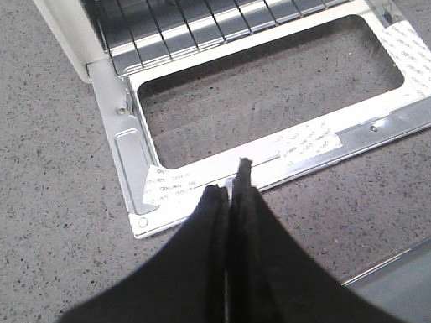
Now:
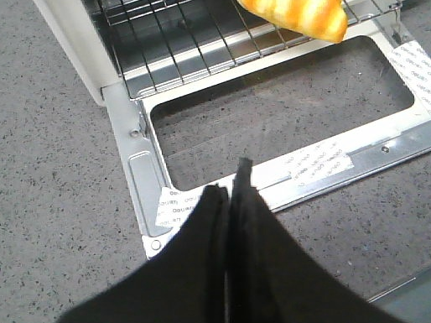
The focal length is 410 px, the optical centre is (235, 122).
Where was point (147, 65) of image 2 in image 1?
[135, 41]
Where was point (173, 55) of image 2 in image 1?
[162, 32]
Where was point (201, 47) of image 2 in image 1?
[190, 24]
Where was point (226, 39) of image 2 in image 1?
[216, 15]
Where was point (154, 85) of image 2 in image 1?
[142, 62]
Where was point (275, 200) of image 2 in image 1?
[263, 179]
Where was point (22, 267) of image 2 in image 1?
[6, 244]
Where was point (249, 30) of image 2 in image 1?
[239, 7]
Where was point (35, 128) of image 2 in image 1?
[19, 105]
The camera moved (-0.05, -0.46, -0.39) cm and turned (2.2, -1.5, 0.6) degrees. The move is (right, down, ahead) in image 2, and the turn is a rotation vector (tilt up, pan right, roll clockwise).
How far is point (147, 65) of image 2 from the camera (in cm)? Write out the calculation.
In image 1: (135, 41)
Lens distortion: small
Without the rotation = (135, 41) rotated by (-2.2, 1.5, -0.6) degrees = (146, 59)
Shift in y = 59 − 65 = -6 px, too small to triangulate
Estimated depth ≈ 38.5 cm
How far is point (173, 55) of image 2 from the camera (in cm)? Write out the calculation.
In image 1: (162, 32)
Lens distortion: small
Without the rotation = (162, 32) rotated by (-2.2, 1.5, -0.6) degrees = (173, 49)
Shift in y = 49 − 55 = -6 px, too small to triangulate
Estimated depth ≈ 38.8 cm
